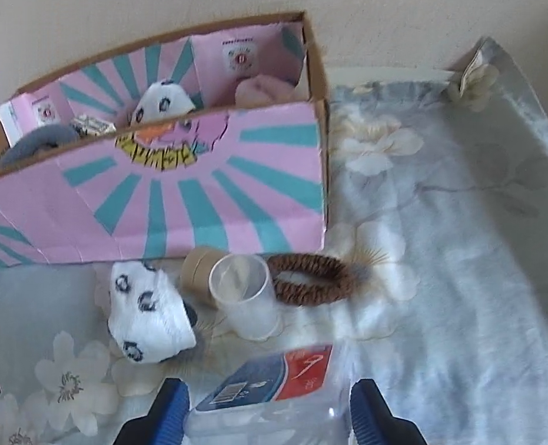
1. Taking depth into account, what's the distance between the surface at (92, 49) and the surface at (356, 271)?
31.6 centimeters.
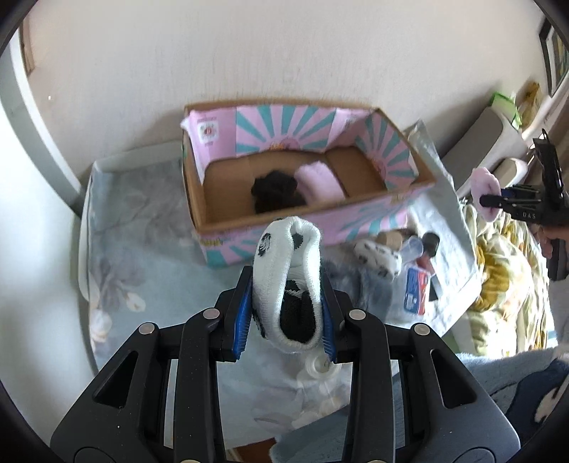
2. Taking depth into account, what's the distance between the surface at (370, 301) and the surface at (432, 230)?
24.2 centimeters.
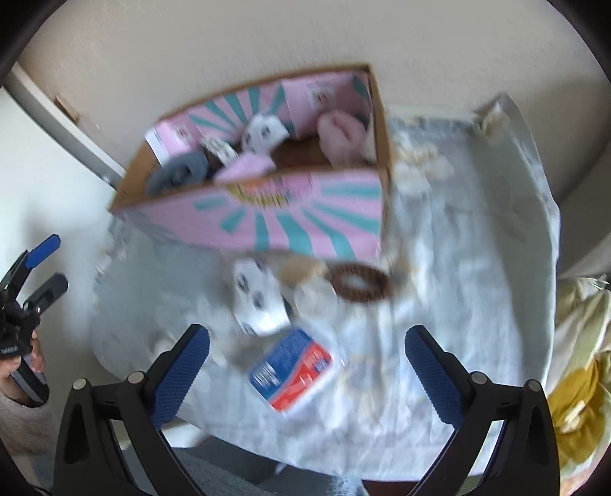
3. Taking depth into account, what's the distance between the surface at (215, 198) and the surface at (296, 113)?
16.4 centimeters.
